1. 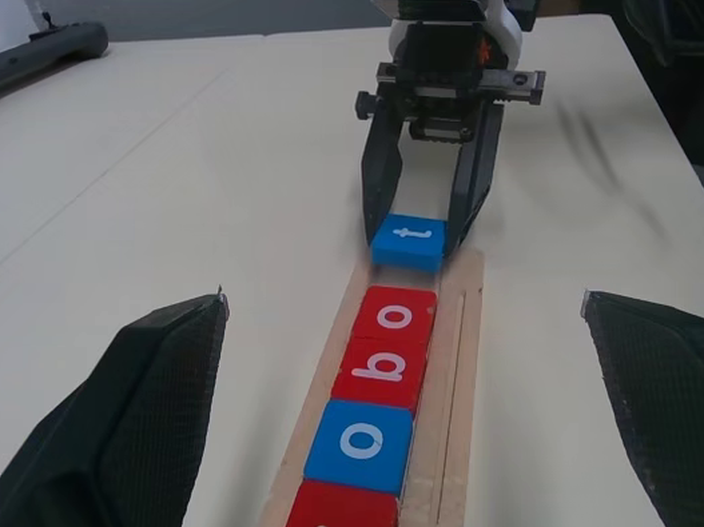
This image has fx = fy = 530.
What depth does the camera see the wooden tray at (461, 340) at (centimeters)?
22.3
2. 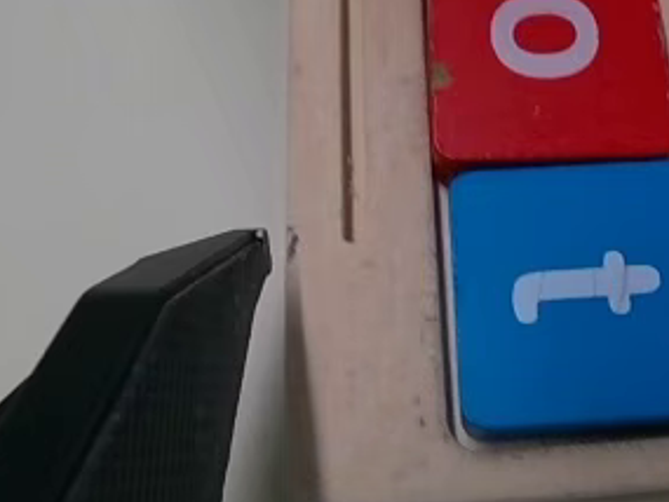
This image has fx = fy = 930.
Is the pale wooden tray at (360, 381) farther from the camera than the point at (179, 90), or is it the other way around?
point at (179, 90)
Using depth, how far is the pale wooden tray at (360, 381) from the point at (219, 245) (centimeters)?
2.1
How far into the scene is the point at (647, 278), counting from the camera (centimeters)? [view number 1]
24.9
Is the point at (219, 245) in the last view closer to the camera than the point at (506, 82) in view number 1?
Yes
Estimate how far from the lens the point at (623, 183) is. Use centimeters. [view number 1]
31.5
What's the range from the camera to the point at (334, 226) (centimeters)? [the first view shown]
31.0
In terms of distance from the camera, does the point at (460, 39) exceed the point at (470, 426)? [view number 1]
Yes
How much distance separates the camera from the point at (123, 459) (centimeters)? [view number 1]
6.3
